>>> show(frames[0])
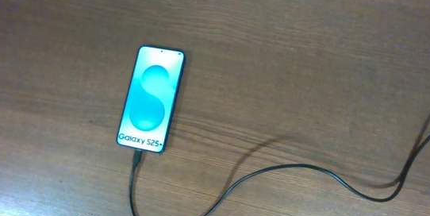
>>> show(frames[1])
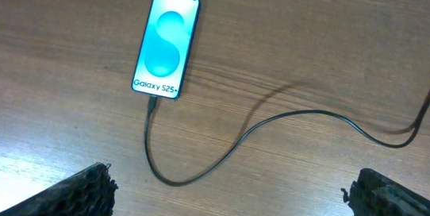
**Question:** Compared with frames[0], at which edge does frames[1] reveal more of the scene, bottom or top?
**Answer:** bottom

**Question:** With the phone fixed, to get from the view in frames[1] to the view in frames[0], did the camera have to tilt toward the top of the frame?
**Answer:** yes

